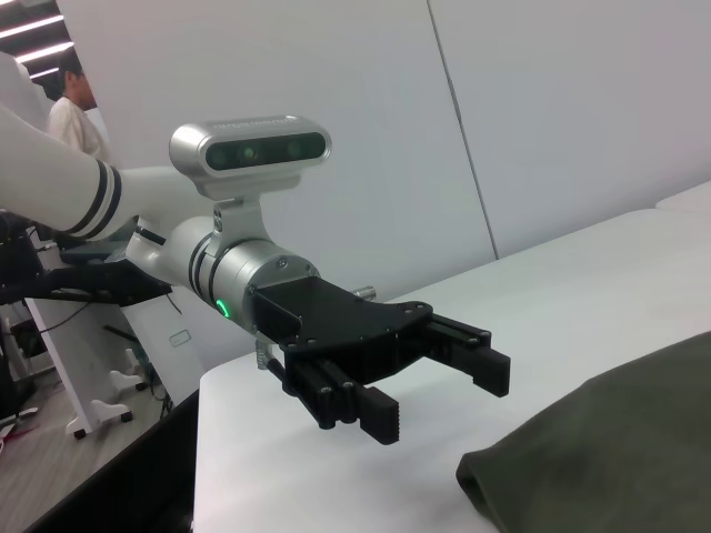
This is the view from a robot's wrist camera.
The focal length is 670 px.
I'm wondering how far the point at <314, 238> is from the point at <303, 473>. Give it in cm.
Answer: 37.9cm
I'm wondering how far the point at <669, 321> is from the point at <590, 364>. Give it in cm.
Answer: 8.0cm
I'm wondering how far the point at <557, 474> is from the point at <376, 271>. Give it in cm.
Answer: 48.4cm
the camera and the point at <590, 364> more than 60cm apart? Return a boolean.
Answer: False
